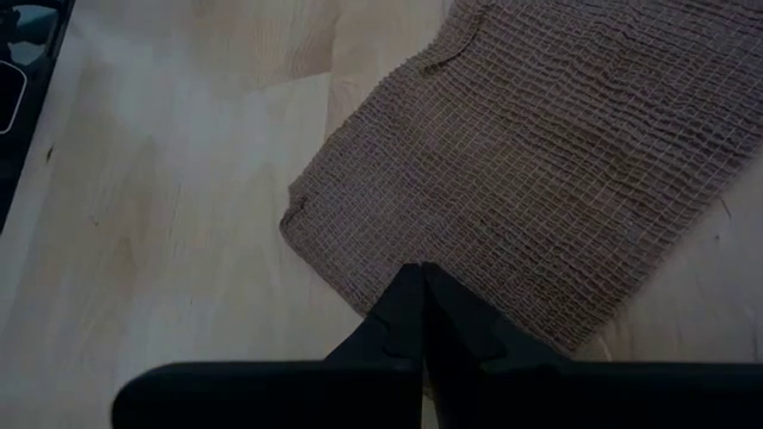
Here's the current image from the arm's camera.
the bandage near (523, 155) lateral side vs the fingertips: right
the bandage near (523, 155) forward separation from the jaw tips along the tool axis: 0.011 m
